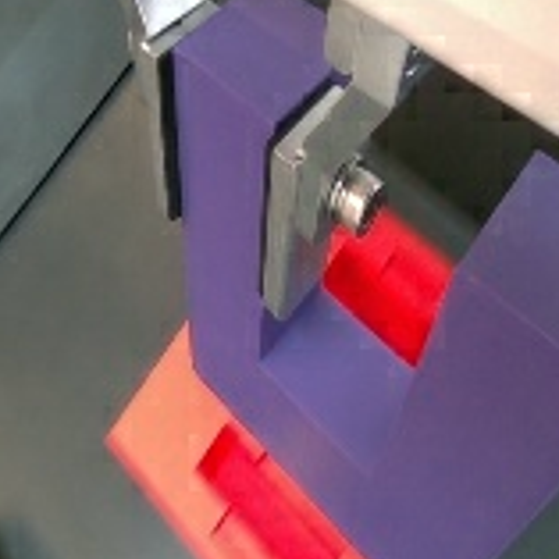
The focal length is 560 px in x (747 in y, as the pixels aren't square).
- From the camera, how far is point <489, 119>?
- 433 millimetres
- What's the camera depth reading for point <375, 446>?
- 155 millimetres
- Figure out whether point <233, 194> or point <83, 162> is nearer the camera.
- point <233, 194>
